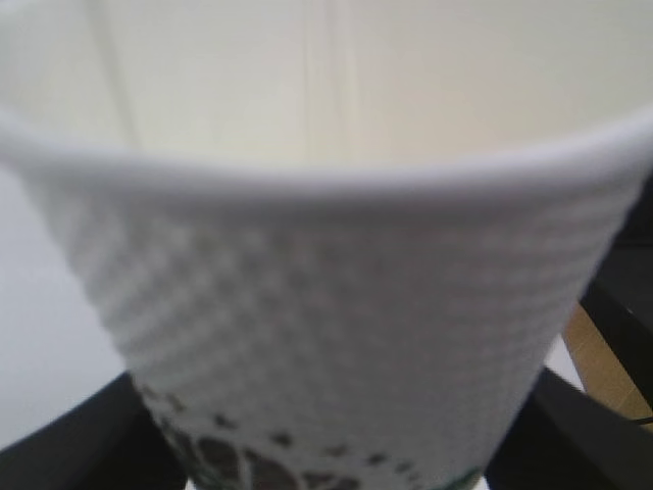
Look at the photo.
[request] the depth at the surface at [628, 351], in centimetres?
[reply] 32 centimetres
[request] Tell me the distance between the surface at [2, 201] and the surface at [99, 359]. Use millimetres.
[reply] 236 millimetres
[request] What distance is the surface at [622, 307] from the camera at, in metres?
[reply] 0.33 metres
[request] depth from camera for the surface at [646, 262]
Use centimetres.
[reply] 36 centimetres
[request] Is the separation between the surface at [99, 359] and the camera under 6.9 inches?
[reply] nope
